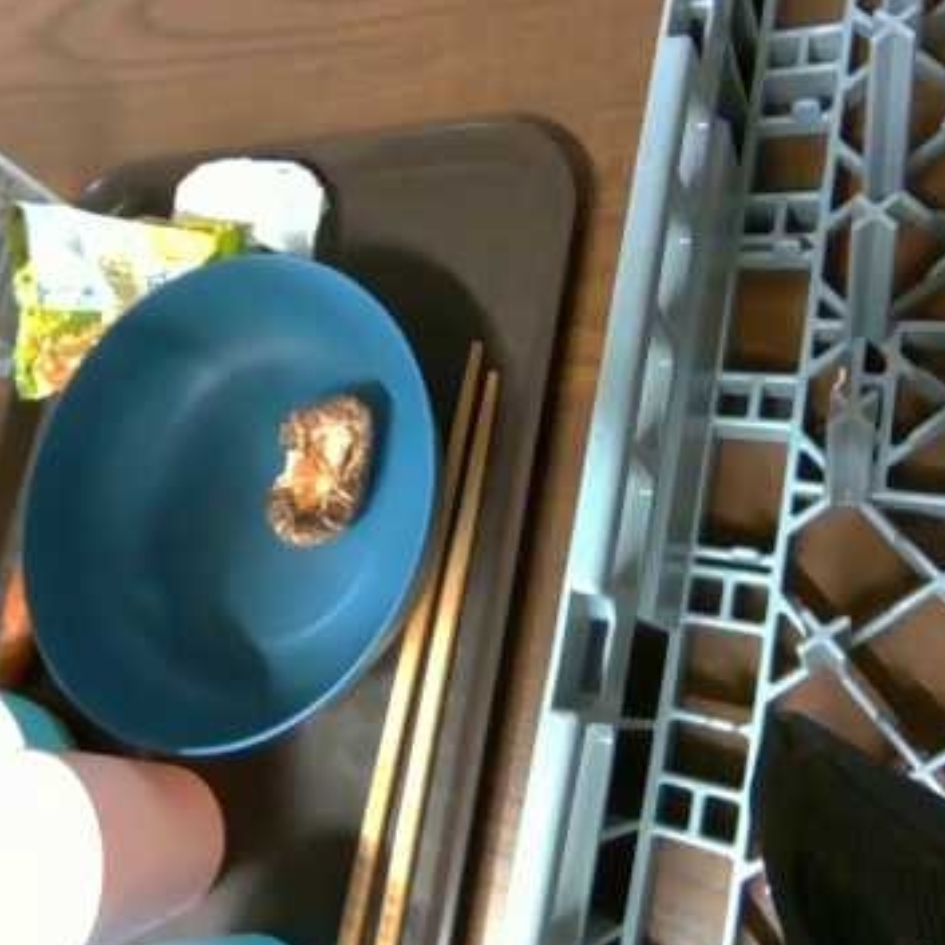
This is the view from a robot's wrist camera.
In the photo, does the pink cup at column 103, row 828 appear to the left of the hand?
Yes

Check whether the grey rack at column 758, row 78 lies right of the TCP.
Yes

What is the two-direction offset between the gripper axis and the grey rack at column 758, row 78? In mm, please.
right by 139 and up by 71

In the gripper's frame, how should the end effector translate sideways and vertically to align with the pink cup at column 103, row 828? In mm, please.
left by 89 and down by 154

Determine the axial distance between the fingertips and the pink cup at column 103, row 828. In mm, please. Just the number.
138

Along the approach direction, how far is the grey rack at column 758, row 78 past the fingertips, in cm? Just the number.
27.5

